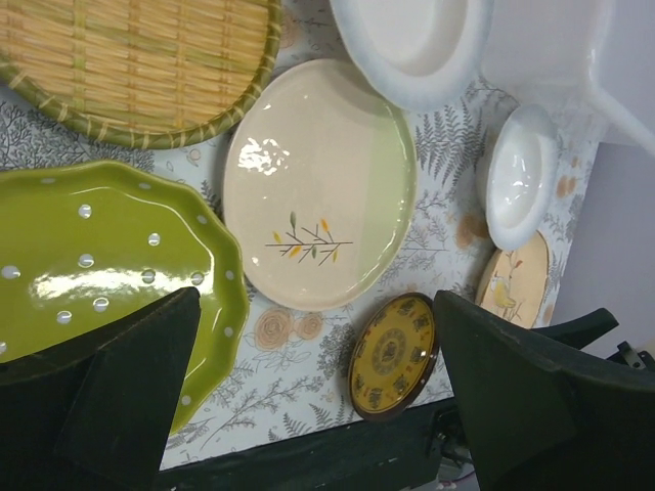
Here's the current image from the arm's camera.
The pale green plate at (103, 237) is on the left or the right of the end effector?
left
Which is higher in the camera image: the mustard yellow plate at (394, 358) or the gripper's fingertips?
the gripper's fingertips
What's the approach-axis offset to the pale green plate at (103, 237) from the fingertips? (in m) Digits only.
0.077
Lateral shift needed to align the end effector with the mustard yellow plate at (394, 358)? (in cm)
right 8.7
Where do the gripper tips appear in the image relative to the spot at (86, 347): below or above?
above
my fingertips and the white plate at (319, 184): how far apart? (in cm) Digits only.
20.1
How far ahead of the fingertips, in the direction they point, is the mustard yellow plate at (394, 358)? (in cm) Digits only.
11.7
